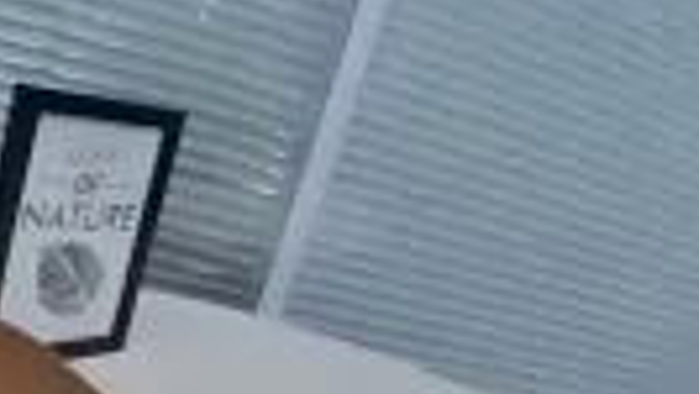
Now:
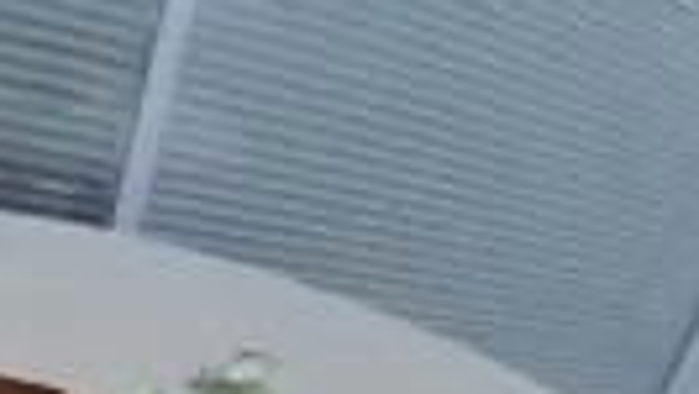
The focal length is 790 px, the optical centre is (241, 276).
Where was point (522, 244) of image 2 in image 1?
[653, 339]
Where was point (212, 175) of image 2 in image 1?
[361, 267]
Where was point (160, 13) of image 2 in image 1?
[324, 106]
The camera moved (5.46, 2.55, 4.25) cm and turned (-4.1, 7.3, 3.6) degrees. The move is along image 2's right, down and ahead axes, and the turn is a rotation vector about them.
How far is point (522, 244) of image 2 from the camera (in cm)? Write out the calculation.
Same point in image 1: (653, 339)
Lens distortion: too large to triangulate
Depth by eye: about 110.7 cm
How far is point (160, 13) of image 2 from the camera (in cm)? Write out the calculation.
Same point in image 1: (324, 106)
Lens distortion: too large to triangulate
Depth by eye: about 82.6 cm
